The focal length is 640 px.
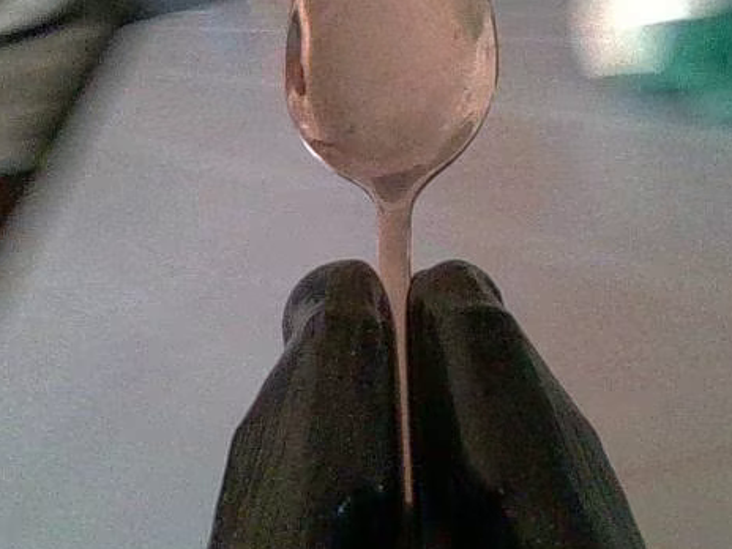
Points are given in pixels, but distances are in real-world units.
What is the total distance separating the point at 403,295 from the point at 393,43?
48mm

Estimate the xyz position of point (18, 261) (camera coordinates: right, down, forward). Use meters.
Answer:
(-0.181, -0.007, 0.327)

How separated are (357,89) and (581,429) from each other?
2.98 inches

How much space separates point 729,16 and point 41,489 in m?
0.320

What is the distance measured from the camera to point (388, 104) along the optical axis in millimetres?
118

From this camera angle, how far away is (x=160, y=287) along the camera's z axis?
0.276m

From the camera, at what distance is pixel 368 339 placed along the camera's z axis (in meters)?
0.074

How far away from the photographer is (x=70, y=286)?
294mm

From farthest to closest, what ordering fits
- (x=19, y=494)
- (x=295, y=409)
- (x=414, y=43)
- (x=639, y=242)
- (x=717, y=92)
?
(x=717, y=92), (x=639, y=242), (x=19, y=494), (x=414, y=43), (x=295, y=409)

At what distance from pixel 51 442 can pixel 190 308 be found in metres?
0.071

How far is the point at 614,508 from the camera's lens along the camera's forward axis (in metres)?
0.061

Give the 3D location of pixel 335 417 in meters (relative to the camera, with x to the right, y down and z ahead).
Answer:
(-0.003, 0.014, 0.064)

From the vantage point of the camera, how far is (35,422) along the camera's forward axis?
8.88 inches

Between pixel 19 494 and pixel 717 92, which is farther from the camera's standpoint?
pixel 717 92

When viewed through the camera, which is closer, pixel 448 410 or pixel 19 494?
pixel 448 410

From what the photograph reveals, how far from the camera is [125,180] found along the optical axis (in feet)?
1.235

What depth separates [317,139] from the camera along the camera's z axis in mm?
120

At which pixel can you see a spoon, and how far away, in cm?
(392,43), 11.7 cm
